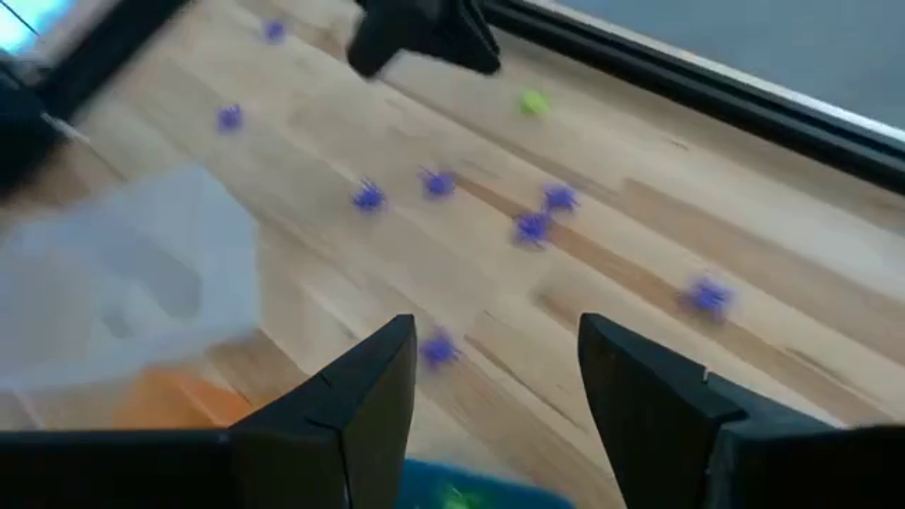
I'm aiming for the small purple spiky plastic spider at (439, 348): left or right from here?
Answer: I'd say left.
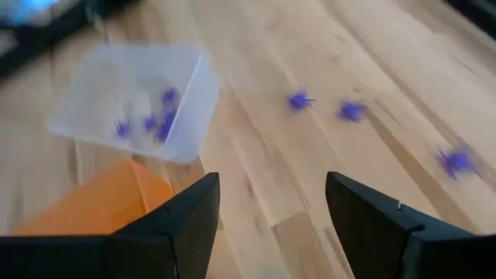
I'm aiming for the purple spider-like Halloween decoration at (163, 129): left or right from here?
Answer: I'd say left.
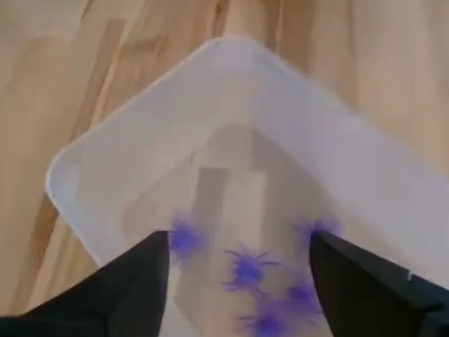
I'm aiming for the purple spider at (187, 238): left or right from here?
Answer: I'd say left.
